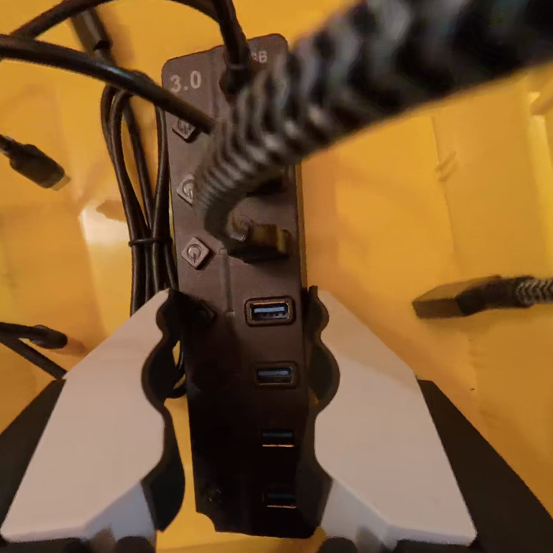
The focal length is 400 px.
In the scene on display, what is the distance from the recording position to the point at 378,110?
0.043 metres

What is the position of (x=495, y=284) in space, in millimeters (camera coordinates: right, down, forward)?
(61, 4, 120)

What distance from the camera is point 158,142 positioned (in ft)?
0.512

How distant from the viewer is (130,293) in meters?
0.166

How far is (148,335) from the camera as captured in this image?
0.104 meters

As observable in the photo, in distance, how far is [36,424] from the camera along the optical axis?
0.073 metres

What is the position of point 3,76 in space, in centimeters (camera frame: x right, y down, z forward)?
(-12.0, -8.5, 17.9)

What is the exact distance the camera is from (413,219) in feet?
0.527

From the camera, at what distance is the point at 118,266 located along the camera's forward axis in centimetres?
16.7

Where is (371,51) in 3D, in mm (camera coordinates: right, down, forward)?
(8, -20, 41)

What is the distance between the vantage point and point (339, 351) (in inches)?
4.06

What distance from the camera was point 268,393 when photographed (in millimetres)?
127
